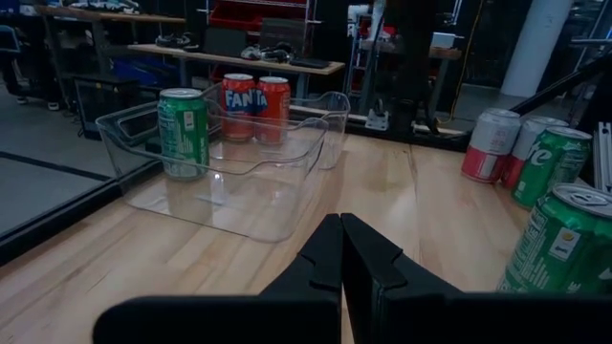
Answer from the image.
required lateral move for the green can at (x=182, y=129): left
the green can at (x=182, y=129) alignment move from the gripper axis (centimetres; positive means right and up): [-18.1, -2.8]
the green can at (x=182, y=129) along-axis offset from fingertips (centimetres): 31.4
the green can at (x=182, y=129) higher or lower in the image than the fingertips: higher
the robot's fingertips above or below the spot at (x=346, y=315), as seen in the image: above
